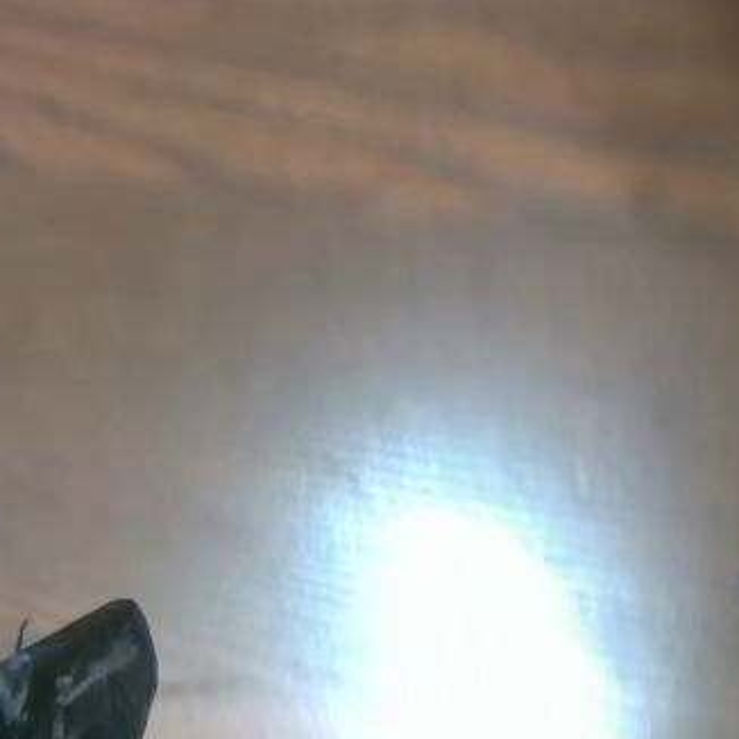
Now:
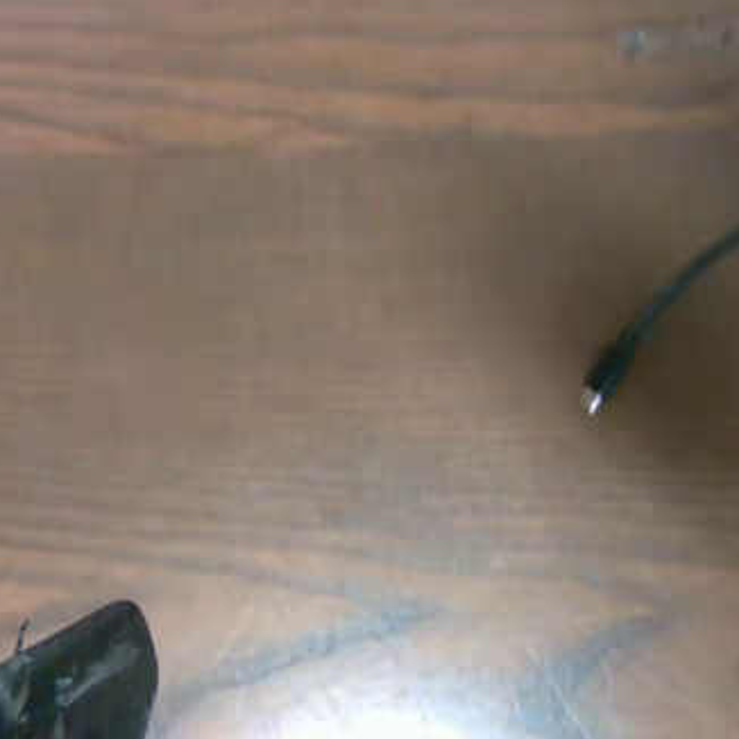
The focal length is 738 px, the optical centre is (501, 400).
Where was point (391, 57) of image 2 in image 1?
[547, 76]
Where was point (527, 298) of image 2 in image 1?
[694, 456]
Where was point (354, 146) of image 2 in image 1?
[489, 214]
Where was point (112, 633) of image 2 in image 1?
on the gripper
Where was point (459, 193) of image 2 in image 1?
[624, 303]
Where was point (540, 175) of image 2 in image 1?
out of view
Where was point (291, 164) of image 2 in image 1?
[405, 230]
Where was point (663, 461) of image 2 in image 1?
out of view
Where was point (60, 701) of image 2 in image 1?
on the gripper
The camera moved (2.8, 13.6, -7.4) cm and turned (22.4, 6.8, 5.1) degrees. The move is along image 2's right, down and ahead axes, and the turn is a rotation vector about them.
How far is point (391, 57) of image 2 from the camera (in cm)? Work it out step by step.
In image 1: (547, 76)
Lens distortion: small
Without the rotation = (547, 76) rotated by (-22.4, -6.8, -5.1) degrees = (444, 384)
Parallax in y = 384 − 57 = 327 px
Pixels from centre = 384 − 400 = -16 px
Depth = (focal length × move down − pixels from centre × move ahead) / parallax = (738 × 13.6 − (-16) × (-7.4)) / 327 = (10036.8 − 118.4) / 327 = 9918.4 / 327 = 30.3 cm
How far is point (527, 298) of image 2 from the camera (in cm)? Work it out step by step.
In image 1: (694, 456)
Lens distortion: small
Without the rotation = (694, 456) rotated by (-22.4, -6.8, -5.1) degrees = (636, 750)
Parallax in y = 750 − 298 = 452 px
Pixels from centre = 750 − 400 = 350 px
Depth = (focal length × move down − pixels from centre × move ahead) / parallax = (738 × 13.6 − 350 × (-7.4)) / 452 = (10036.8 − (-2590)) / 452 = 12626.8 / 452 = 27.9 cm
